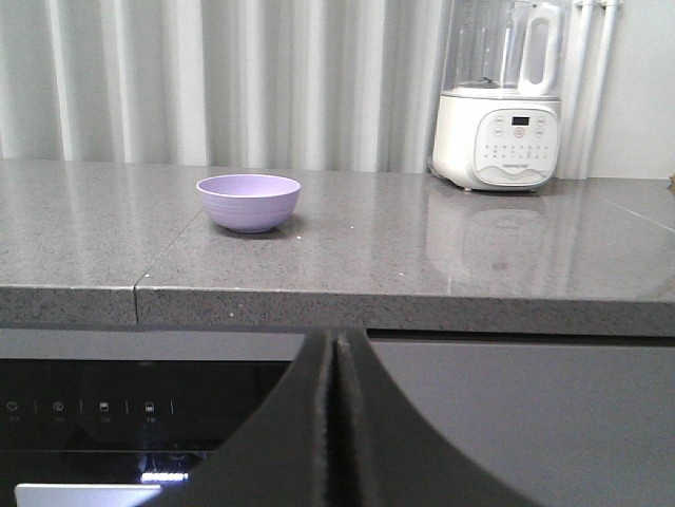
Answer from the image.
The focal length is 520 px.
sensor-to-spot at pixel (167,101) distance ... 1133 mm
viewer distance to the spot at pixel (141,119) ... 1115 mm
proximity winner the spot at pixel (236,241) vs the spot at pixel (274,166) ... the spot at pixel (236,241)
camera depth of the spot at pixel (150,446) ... 583 mm
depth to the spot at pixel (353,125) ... 1138 mm
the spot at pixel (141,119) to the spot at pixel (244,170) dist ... 246 mm
